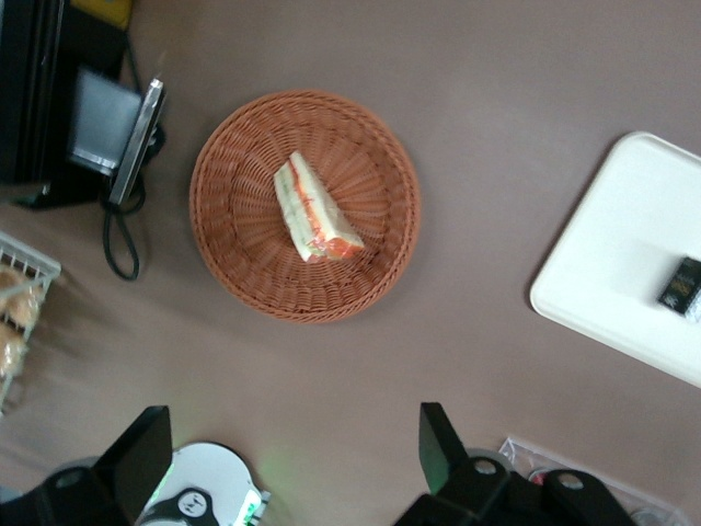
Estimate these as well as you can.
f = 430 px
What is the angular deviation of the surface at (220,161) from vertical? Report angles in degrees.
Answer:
33
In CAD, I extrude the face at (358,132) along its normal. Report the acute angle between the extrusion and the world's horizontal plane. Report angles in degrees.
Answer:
33
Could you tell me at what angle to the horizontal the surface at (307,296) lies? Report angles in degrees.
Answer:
47
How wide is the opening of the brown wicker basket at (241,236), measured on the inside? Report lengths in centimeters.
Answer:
28
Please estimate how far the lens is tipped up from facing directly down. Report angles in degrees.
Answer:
15
